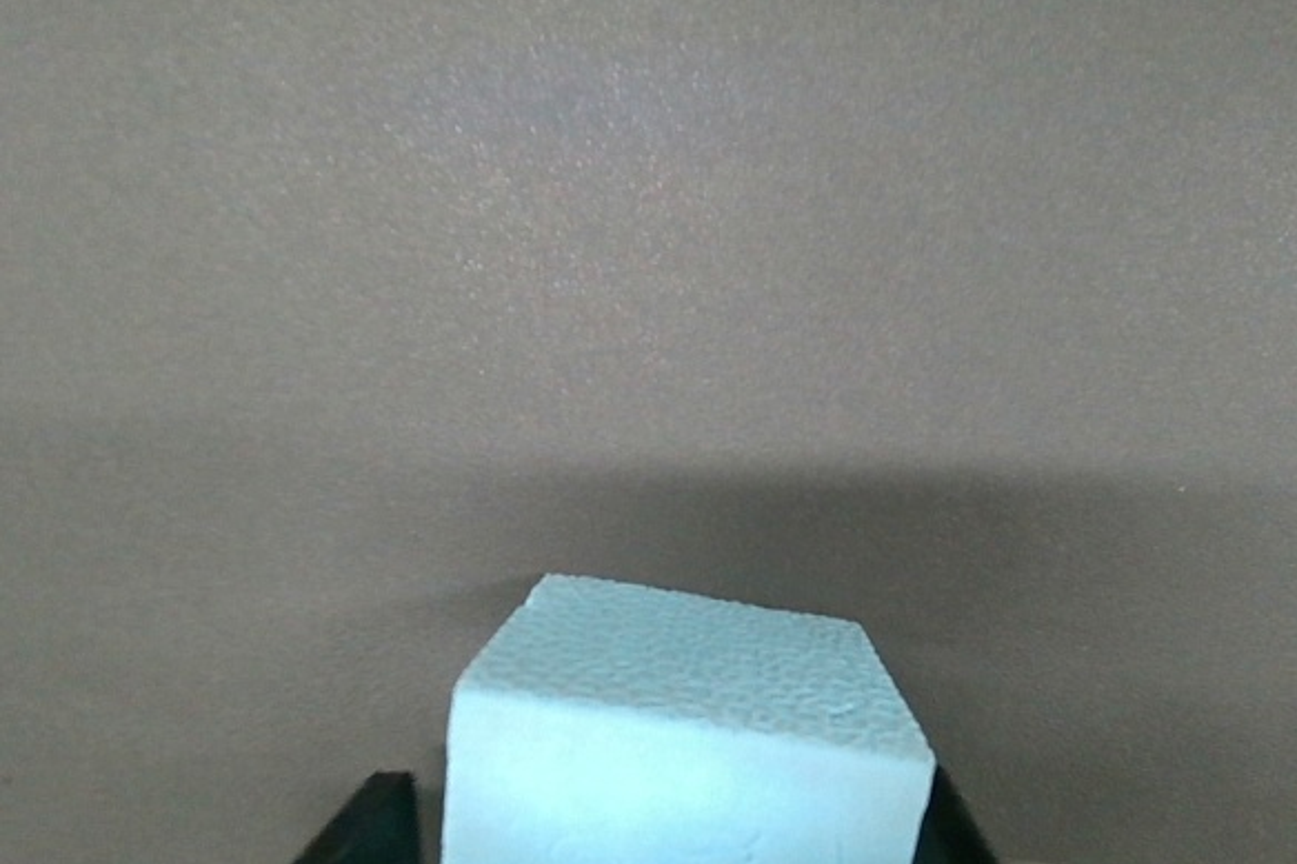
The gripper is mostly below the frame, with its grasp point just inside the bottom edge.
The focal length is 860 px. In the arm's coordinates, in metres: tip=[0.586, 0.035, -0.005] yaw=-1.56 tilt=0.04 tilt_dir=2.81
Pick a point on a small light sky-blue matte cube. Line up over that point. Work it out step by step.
Small light sky-blue matte cube: at (687, 805)
Going straight down, the gripper lands at: (663, 828)
Offset right in the picture ~ 0.008 m
Offset up in the picture ~ 0.032 m
Picture right, in the arm's axes = (cos(yaw), sin(yaw)) = (cos(-1.56), sin(-1.56)) = (0.011, -1.000)
Picture up, in the arm's axes = (-sin(yaw), cos(yaw)) = (1.000, 0.011)
Move = offset right * picture right + offset up * picture up = 0.008 * (0.011, -1.000) + 0.032 * (1.000, 0.011) = (0.032, -0.008) m
New position = tip + move = (0.586, 0.035) + (0.032, -0.008) = (0.618, 0.027) m
Distance to move = sqrt(0.032**2 + (-0.008)**2) = 0.033 m
Lined up before the move (within 0.02 m)? 0.033 >= 0.02, so no
